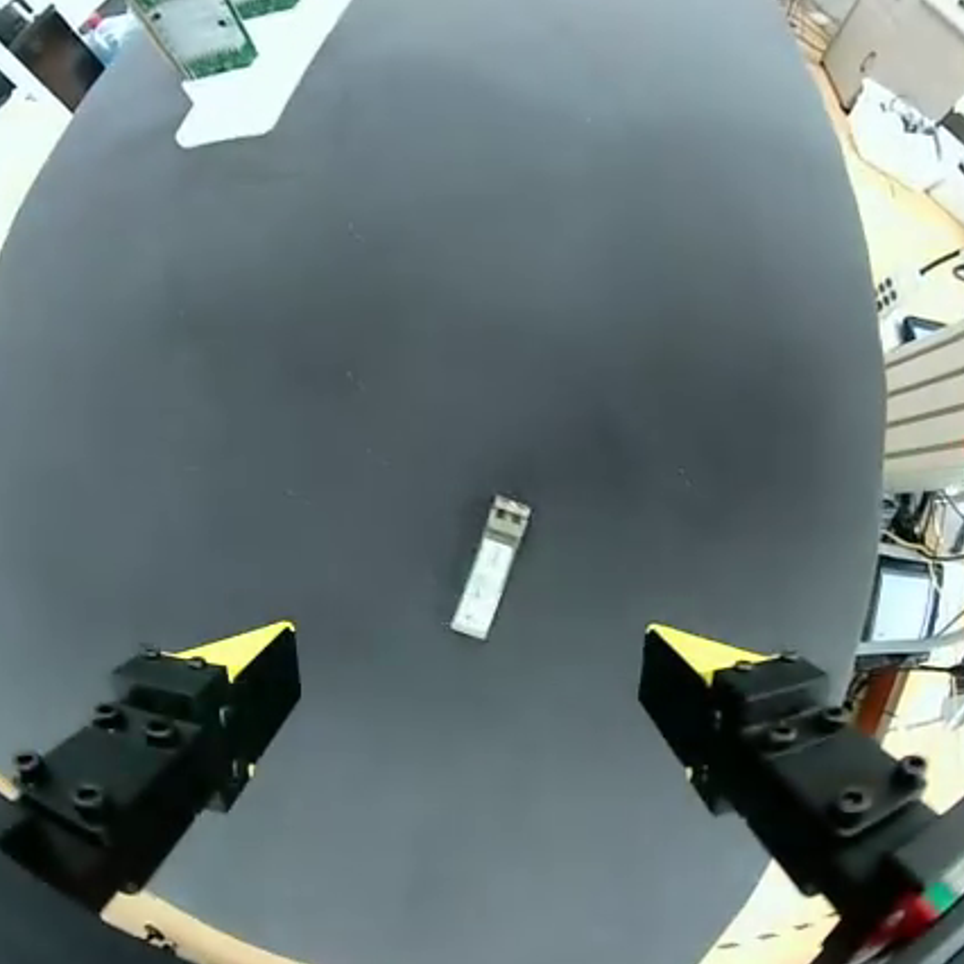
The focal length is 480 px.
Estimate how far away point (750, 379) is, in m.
0.192
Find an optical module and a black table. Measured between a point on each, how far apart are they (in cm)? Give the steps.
Optical module: at (494, 566), depth ≈ 18.1 cm
Black table: at (401, 245), depth ≈ 20.9 cm
Gap in the image plane ≈ 14.9 cm
Depth gap = 20.9 - 18.1 = 2.8 cm
Distance = sqrt(gap in the image plane^2 + depth gap^2) = sqrt(14.9^2 + 2.8^2) = 15.2 cm
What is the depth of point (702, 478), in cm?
18.7
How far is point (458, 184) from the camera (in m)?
0.212
